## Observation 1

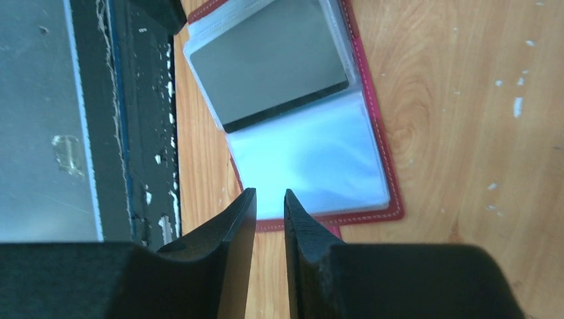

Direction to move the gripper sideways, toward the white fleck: right.
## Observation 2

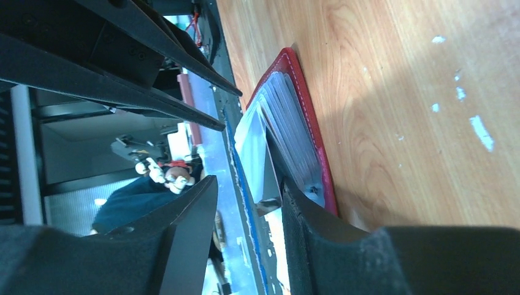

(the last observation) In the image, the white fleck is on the right.
